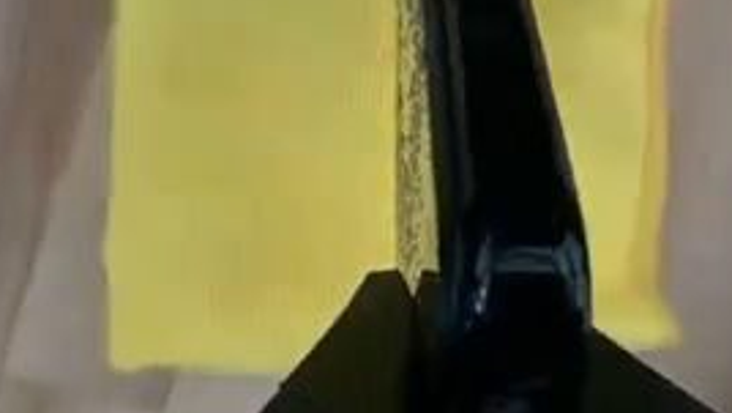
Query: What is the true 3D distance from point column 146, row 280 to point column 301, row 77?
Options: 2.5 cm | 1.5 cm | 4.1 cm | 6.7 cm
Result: 6.7 cm
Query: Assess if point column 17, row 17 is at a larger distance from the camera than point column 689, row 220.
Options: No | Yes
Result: No
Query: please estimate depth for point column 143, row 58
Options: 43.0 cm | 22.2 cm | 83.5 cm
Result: 22.2 cm
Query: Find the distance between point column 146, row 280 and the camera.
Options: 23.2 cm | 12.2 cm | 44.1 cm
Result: 23.2 cm
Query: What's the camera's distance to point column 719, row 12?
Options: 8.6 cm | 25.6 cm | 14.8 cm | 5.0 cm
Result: 25.6 cm
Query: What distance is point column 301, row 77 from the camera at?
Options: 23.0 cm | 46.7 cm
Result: 23.0 cm
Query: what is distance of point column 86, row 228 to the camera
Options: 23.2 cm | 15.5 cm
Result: 23.2 cm
